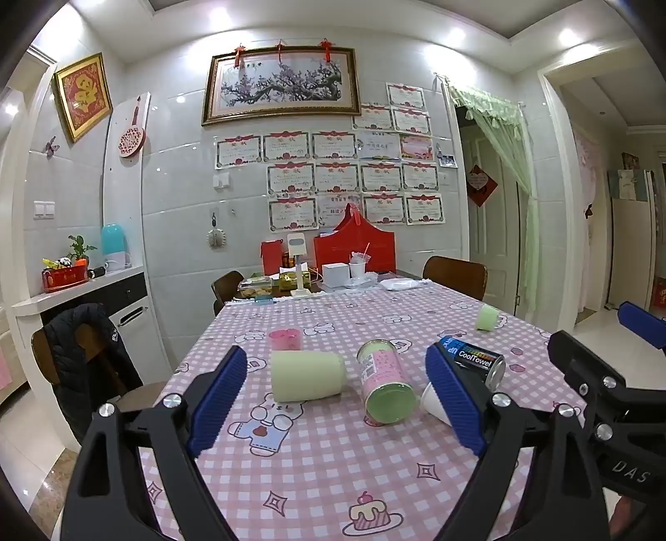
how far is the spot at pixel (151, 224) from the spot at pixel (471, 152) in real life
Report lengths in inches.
about 110.4 in
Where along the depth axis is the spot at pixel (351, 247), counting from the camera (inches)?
about 50.6 in
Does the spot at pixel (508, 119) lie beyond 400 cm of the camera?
no
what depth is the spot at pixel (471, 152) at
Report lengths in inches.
about 82.8 in
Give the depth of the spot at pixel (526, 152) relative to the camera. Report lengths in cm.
about 158.9 cm
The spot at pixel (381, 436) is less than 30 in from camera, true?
yes
